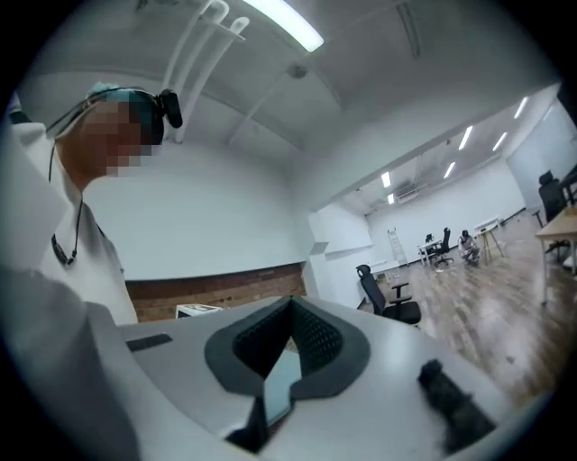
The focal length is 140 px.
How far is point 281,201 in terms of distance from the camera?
6.663 feet

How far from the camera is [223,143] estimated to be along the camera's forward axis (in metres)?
1.581

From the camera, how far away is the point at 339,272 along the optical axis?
2.813 metres

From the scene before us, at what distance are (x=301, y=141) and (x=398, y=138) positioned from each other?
1.521 m

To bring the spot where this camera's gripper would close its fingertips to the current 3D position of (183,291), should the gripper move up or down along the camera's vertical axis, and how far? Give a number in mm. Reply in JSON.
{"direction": "down", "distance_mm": 433}

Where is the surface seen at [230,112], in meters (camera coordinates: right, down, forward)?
(-0.728, -1.438, 1.258)

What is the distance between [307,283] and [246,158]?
6.665 ft

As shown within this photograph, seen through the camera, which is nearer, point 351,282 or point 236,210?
point 236,210

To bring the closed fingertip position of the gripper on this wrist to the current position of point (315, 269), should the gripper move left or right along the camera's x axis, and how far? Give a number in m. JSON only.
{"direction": "right", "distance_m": 0.355}

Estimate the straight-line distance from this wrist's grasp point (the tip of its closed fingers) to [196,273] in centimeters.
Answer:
111.4

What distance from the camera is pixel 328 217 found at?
3080mm

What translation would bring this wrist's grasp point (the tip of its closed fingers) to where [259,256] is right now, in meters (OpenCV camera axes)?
(-0.321, 0.216, 1.286)

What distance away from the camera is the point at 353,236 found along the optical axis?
402.6 centimetres

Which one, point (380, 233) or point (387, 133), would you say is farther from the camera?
point (380, 233)

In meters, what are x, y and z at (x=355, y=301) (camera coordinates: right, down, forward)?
(1.591, 1.729, 2.926)

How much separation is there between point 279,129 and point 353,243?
342.9cm

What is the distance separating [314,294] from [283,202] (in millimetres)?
1428

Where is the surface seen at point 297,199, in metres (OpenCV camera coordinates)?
(0.123, -0.511, 2.193)

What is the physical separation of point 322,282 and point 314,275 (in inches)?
7.71

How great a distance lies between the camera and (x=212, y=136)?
1.461 metres

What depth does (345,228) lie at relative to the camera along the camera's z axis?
12.181ft

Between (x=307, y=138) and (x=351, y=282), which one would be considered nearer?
(x=307, y=138)

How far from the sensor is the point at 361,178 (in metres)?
1.541

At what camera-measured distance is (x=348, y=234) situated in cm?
367.5

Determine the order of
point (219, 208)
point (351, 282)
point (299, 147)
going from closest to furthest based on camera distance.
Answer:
point (219, 208) → point (299, 147) → point (351, 282)

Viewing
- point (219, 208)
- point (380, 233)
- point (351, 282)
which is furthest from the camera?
point (380, 233)

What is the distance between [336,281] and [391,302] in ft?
4.778
